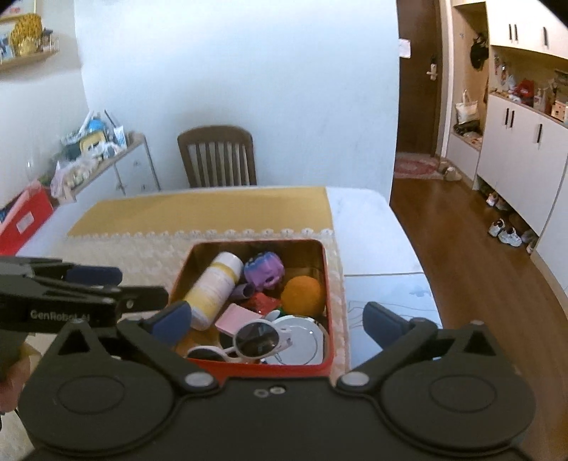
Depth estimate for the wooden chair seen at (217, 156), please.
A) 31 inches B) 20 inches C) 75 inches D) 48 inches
D
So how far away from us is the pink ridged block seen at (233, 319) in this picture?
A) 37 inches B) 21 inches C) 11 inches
C
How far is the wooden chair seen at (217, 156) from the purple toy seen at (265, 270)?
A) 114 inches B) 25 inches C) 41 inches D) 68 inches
C
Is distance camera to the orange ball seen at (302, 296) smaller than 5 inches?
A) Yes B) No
B
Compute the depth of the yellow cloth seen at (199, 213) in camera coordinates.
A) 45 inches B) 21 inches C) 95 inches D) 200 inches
B
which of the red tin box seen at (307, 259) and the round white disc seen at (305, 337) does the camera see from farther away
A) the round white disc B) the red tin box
B
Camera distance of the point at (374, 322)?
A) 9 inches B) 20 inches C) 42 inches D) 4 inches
D
